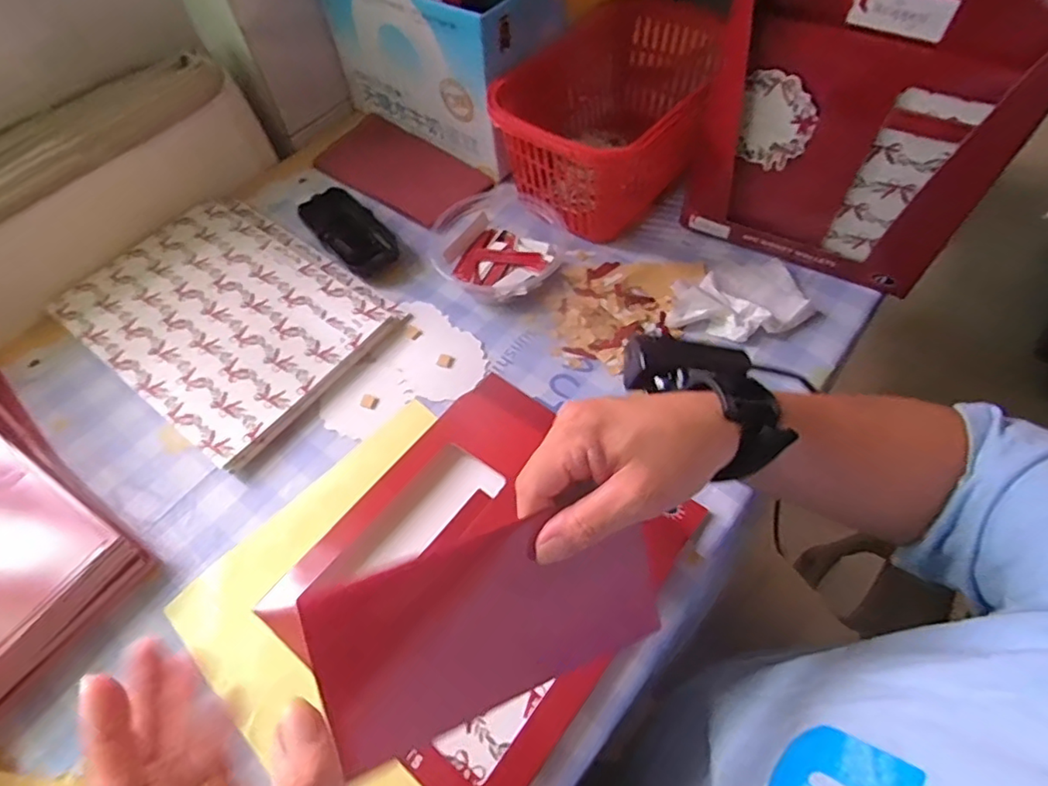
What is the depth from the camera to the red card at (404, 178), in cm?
61.0
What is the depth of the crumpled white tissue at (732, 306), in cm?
49.0
